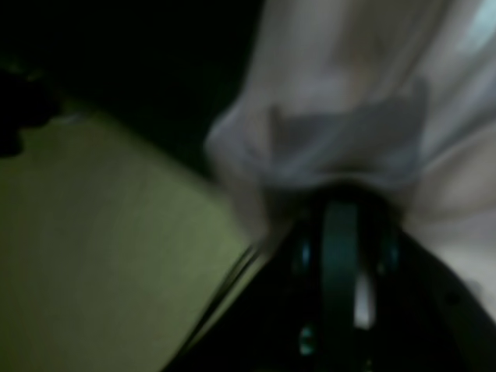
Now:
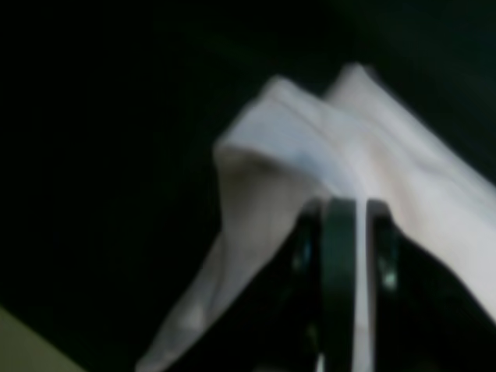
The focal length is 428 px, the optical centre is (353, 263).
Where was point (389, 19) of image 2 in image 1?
out of view
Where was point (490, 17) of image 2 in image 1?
out of view
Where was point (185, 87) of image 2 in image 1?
out of view
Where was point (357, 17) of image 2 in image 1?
out of view
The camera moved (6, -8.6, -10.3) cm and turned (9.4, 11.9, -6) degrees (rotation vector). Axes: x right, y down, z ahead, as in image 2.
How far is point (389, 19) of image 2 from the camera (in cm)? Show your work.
Match in image 1: out of view, so can't triangulate
Depth by eye: about 17.9 cm
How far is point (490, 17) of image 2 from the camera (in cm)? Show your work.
Match in image 1: out of view, so can't triangulate
Depth by eye: about 17.5 cm
